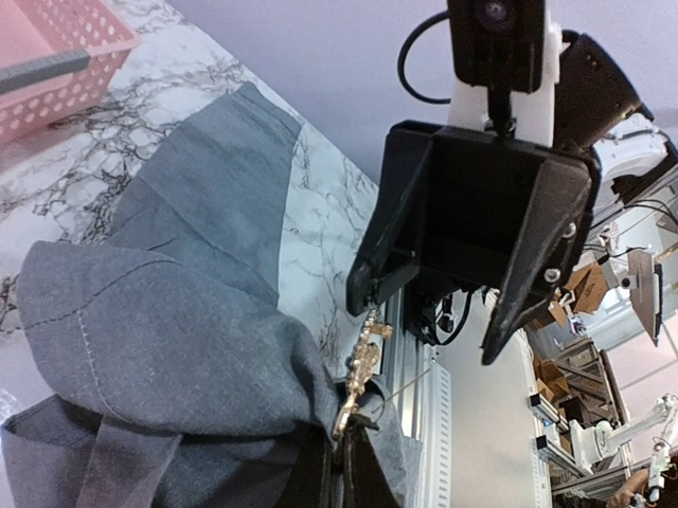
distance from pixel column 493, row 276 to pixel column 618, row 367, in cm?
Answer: Around 347.9 cm.
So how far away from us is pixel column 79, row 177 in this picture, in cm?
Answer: Looks like 23.3 cm.
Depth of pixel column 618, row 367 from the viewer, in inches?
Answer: Somewhere near 95.1 in.
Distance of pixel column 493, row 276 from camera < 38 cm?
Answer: yep
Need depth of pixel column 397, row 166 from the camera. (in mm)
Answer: Approximately 136 mm.
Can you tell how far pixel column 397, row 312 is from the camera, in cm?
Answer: Somewhere near 48.5 cm.
